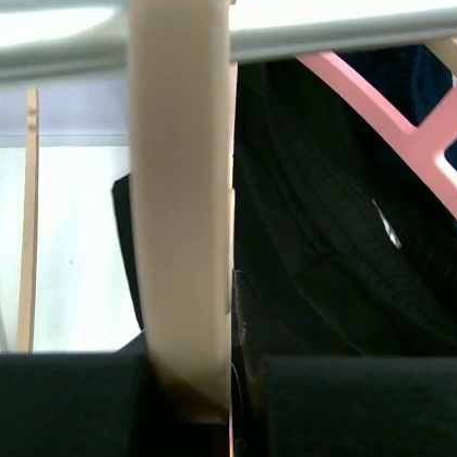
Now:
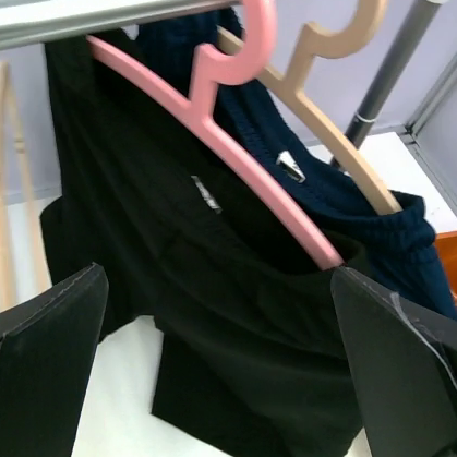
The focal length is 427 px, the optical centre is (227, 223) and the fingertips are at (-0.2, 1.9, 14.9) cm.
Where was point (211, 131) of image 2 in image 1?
[446, 175]
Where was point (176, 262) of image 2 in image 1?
[317, 285]
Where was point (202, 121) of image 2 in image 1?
[433, 157]
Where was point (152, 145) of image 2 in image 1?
[325, 155]
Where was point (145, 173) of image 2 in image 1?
[309, 188]
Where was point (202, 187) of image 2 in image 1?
[383, 216]
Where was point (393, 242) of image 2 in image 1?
out of view
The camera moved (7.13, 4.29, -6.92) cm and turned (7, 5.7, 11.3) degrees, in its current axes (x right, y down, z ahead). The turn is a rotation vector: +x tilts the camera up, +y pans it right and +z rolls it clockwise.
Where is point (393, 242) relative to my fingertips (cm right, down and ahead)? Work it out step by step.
In image 1: out of view, so can't triangulate
Estimated depth ≈ 28.3 cm
Right of the camera = (x - centre x) × depth / focal length = (393 - 227) × 28.3 / 427 = 11.0 cm
Down from the camera = (y - centre y) × depth / focal length = (242 - 223) × 28.3 / 427 = 1.3 cm
Offset = (right, down, depth) - fingertips = (11.0, 1.3, 28.3) - (-0.2, 1.9, 14.9) = (11.2, -0.6, 13.4) cm
If I closed now, would that point be between the fingertips? no
